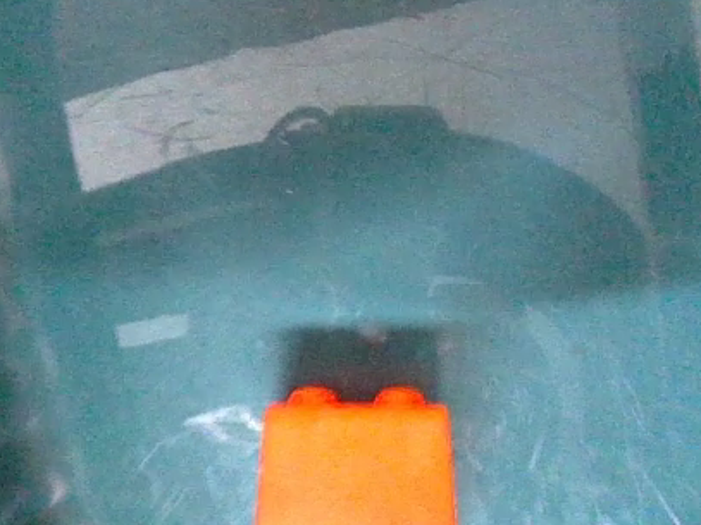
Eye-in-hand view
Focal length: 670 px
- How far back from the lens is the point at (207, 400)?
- About 5.1 inches
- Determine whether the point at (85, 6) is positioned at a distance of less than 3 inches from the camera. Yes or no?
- No
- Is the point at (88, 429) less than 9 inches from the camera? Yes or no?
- Yes
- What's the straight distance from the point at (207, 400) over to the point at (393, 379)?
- About 1.4 inches
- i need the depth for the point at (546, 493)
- About 5.2 inches
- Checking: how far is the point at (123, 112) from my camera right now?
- About 4.8 inches
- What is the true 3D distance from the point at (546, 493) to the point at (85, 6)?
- About 4.9 inches
